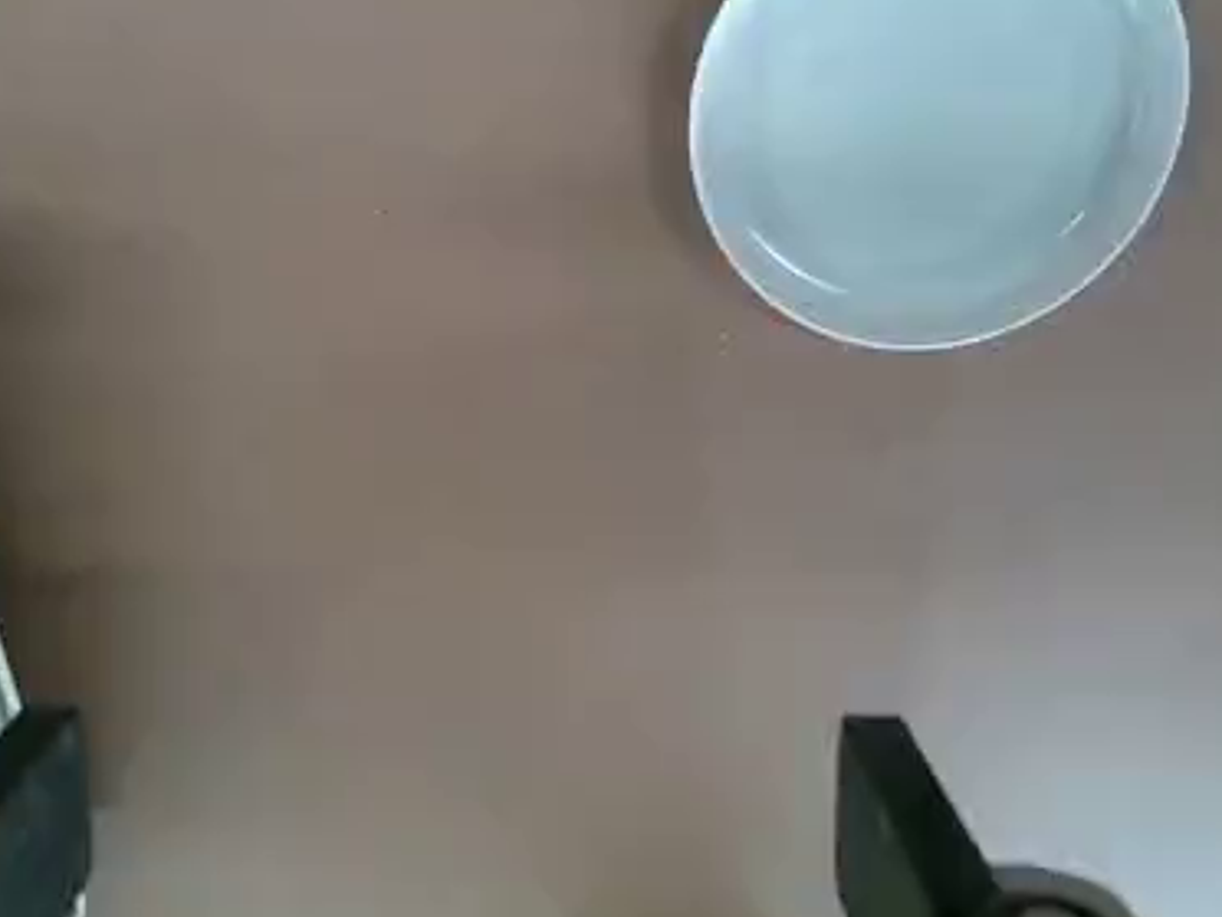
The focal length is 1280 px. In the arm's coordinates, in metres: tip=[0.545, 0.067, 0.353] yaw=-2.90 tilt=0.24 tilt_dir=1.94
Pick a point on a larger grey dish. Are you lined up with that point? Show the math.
Larger grey dish: pixel (941, 96)
Going straight down, the gripper lands at: (502, 121)
Offset right in the image ≈ 0.166 m
Offset up in the image ≈ 0.010 m
Image right, in the arm's axes = (cos(yaw), sin(yaw)) = (cos(-2.90), sin(-2.90)) = (-0.971, -0.239)
Image up, in the arm's axes = (-sin(yaw), cos(yaw)) = (0.239, -0.971)
Move = offset right * image right + offset up * image up = 0.166 * (-0.971, -0.239) + 0.010 * (0.239, -0.971) = (-0.159, -0.049) m
Goal = tip + move = (0.545, 0.067) + (-0.159, -0.049) = (0.386, 0.018) m
Length of the move = sqrt((-0.159)^2 + (-0.049)^2) = 0.166 m
Lined up (within 0.02 m)? 0.166 >= 0.02, so no
